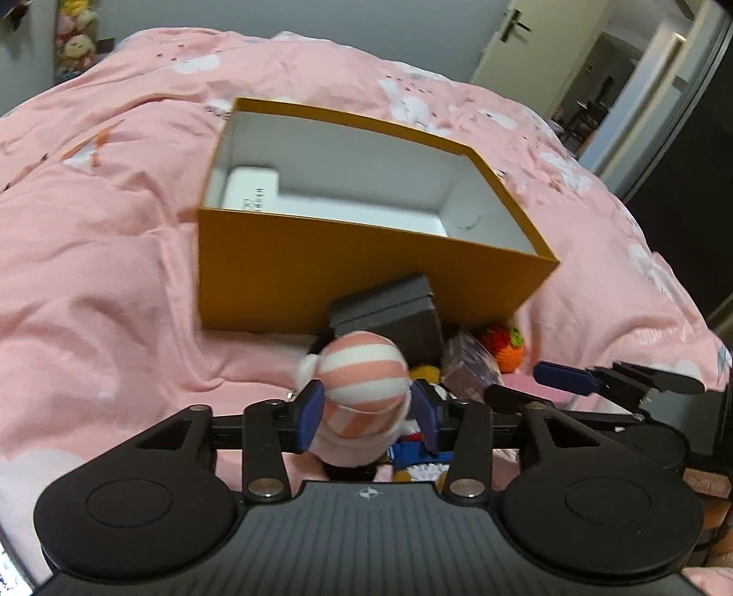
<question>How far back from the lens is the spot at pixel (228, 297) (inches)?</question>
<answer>The spot at pixel (228, 297) is at a depth of 9.0 inches.</answer>
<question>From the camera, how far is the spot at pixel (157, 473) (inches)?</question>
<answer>The z-distance from the camera to the spot at pixel (157, 473) is 2.2 inches.</answer>
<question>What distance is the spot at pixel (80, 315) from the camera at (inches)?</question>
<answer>Looking through the camera, the spot at pixel (80, 315) is about 5.4 inches away.</answer>
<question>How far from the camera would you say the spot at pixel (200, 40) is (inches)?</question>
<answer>The z-distance from the camera to the spot at pixel (200, 40) is 22.5 inches.</answer>
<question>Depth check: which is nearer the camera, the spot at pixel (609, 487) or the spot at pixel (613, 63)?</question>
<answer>Measured from the camera, the closer of the spot at pixel (609, 487) and the spot at pixel (613, 63) is the spot at pixel (609, 487).</answer>
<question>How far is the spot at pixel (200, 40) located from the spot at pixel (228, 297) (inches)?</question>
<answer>The spot at pixel (200, 40) and the spot at pixel (228, 297) sit about 31.2 inches from each other.</answer>
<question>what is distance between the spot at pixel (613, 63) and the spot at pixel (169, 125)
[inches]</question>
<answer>The segment joining the spot at pixel (613, 63) and the spot at pixel (169, 125) has a length of 215.2 inches.</answer>
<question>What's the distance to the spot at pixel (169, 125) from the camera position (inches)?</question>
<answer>The photo places the spot at pixel (169, 125) at a depth of 12.9 inches.</answer>
